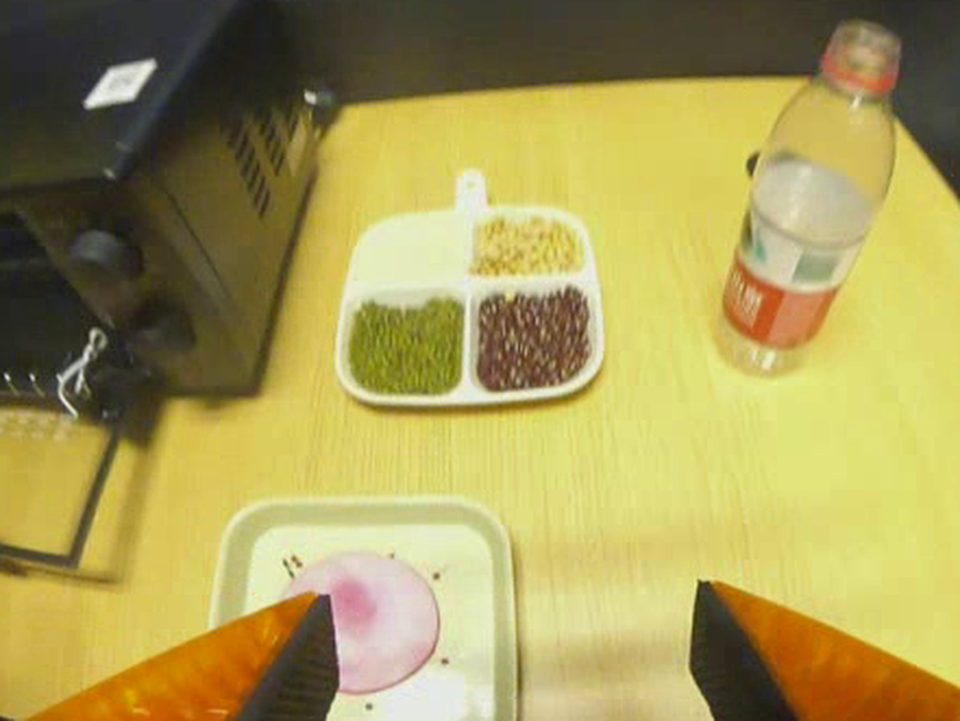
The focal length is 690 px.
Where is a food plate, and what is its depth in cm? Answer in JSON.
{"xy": [416, 251], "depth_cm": 45.3}
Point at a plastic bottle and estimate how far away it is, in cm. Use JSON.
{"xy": [821, 170], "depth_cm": 26.7}
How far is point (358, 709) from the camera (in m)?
0.269
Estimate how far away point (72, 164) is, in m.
0.257
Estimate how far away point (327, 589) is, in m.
0.311
